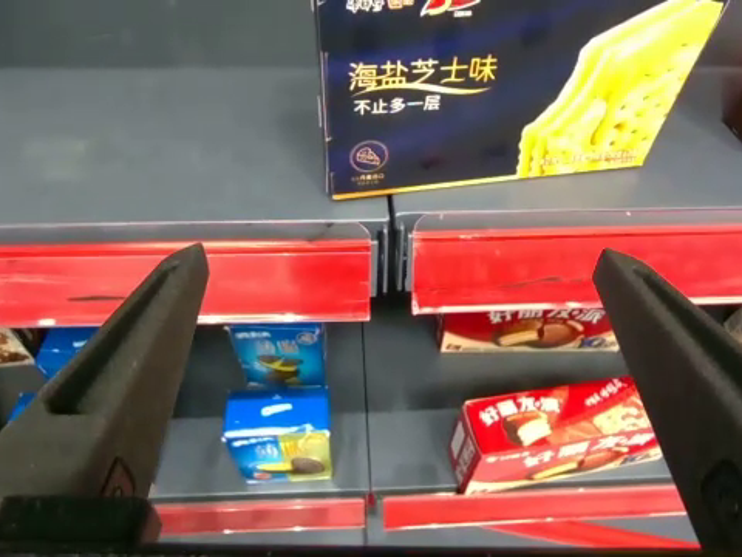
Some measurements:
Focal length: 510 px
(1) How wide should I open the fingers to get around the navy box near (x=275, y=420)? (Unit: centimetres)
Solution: 9.5
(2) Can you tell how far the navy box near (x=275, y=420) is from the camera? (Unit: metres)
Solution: 0.461
